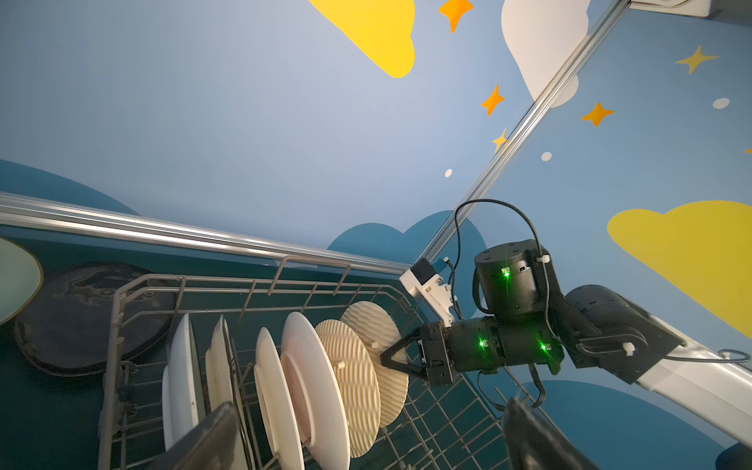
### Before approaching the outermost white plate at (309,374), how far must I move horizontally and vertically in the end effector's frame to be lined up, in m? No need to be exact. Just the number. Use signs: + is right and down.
(-0.06, 0.15)

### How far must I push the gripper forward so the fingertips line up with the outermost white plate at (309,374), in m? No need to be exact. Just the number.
0.15

